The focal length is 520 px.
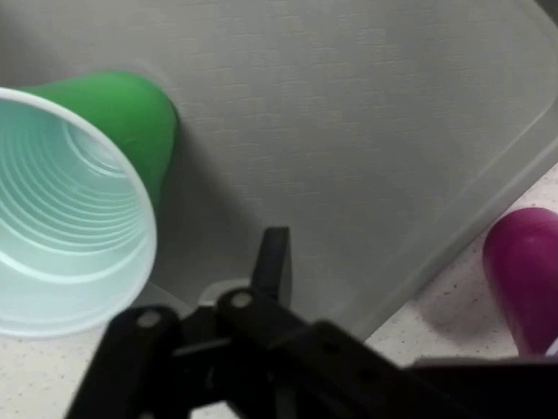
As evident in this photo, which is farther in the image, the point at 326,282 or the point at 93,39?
the point at 326,282

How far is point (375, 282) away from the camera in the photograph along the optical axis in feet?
1.073

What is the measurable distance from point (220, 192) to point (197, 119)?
0.146 feet

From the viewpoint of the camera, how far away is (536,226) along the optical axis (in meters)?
0.288

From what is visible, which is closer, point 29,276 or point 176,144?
point 29,276

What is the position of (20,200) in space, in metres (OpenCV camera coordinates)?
(-0.113, -0.004, 0.245)

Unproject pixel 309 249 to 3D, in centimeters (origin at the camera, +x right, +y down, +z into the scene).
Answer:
(1.9, 2.4, 32.0)

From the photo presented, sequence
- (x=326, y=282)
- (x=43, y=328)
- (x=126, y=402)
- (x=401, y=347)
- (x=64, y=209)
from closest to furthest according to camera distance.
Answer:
(x=126, y=402) → (x=43, y=328) → (x=64, y=209) → (x=326, y=282) → (x=401, y=347)

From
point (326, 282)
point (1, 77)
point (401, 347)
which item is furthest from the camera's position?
point (401, 347)

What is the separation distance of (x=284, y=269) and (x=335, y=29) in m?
0.170

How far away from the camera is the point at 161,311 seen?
113mm

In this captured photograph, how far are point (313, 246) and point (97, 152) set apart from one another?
132 mm

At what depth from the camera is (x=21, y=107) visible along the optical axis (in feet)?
0.763

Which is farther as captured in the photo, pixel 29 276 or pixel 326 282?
pixel 326 282

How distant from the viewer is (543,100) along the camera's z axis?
27.6 centimetres

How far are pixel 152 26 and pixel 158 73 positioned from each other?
0.077 feet

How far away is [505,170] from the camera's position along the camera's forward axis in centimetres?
28.7

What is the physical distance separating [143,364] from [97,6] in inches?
8.75

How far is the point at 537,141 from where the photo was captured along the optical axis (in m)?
0.279

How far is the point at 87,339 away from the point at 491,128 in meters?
0.284

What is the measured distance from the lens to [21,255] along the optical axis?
22.9 centimetres

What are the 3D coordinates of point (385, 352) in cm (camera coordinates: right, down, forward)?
(7.3, 9.7, 35.7)

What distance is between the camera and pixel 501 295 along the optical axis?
28.2cm
